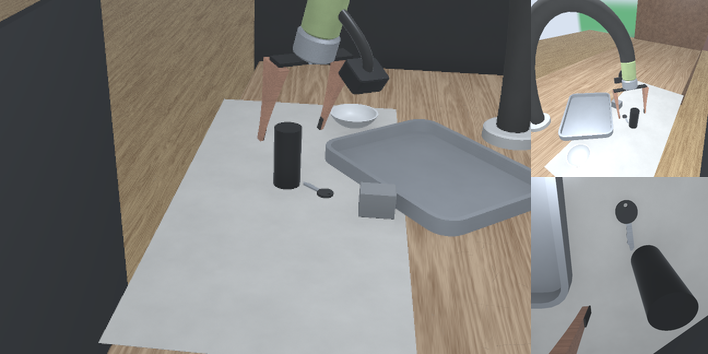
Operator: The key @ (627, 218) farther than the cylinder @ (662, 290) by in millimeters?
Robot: It's 50mm deeper.
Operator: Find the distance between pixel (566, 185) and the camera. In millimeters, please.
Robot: 143mm, roughly.
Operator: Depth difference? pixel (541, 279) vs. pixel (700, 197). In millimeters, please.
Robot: By about 28mm.
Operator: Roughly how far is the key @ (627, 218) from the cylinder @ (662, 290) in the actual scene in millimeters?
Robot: Looks like 84mm.
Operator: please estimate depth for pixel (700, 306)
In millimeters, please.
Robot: It's roughly 230mm from the lens.
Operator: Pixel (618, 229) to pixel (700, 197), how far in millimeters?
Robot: My estimate is 87mm.
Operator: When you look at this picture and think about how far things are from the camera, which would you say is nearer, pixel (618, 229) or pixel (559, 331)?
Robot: Pixel (618, 229) is closest.
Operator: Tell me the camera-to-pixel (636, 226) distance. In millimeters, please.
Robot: 165mm or so.
